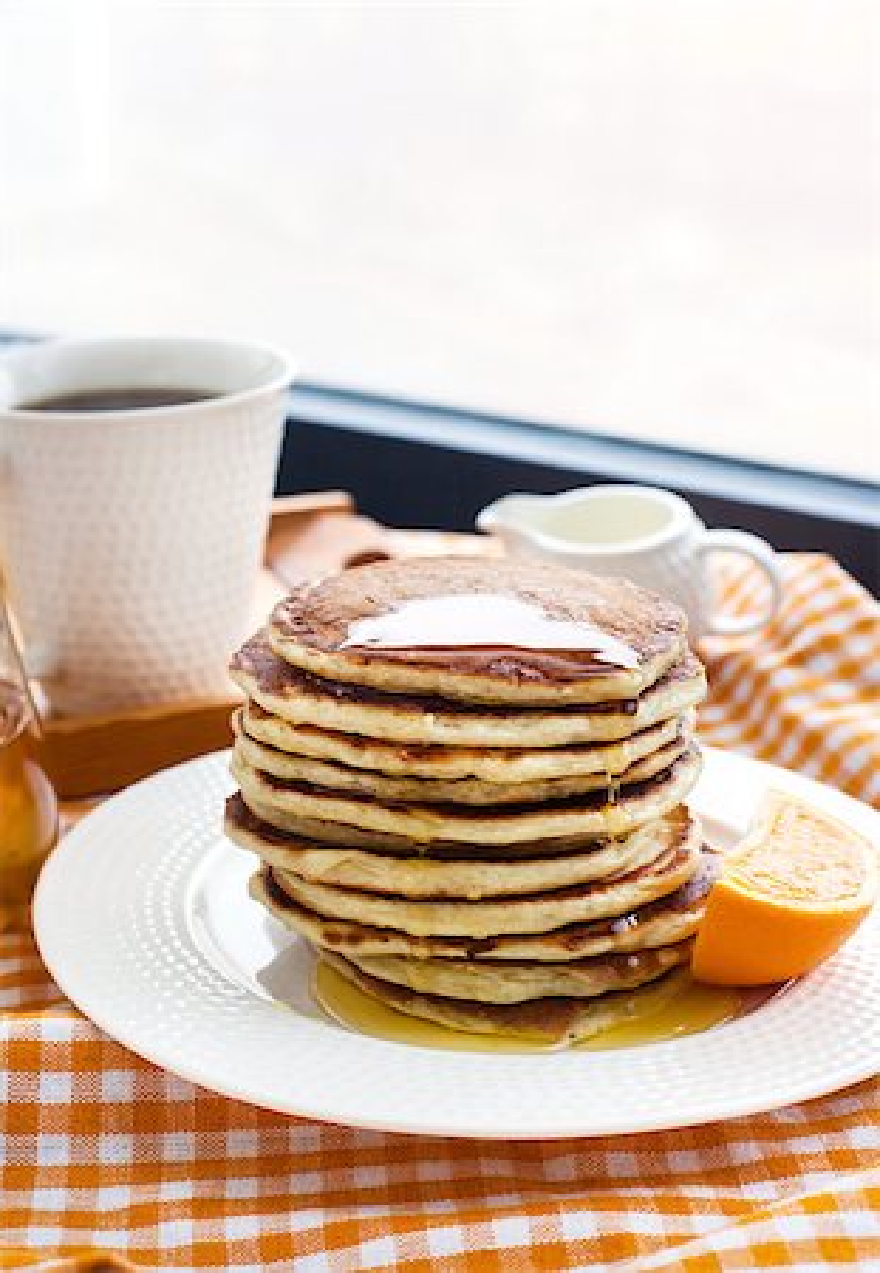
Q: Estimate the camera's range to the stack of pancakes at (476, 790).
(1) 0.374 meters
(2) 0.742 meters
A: 2
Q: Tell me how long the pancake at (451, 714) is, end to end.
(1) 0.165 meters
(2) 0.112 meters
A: 2
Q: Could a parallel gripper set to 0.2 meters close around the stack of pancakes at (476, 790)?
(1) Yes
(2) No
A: 1
